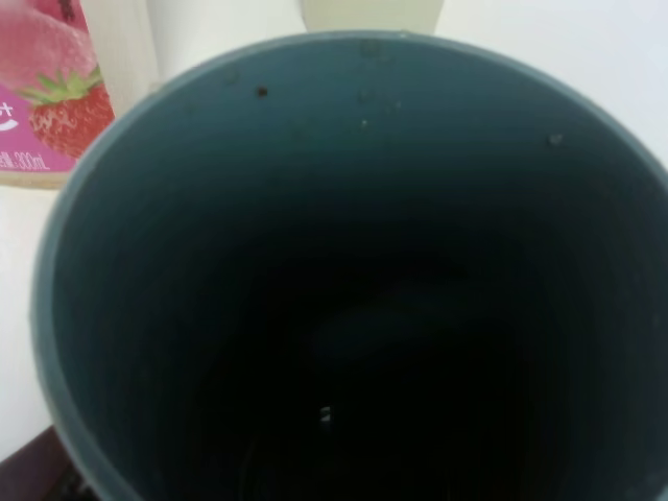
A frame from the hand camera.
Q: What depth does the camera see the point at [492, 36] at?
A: 0.361 meters
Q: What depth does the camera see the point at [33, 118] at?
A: 0.234 meters
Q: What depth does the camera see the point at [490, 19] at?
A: 0.369 meters
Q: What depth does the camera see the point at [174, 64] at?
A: 0.332 meters
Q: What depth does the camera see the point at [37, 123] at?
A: 0.236 meters
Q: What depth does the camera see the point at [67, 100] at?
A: 0.229 meters
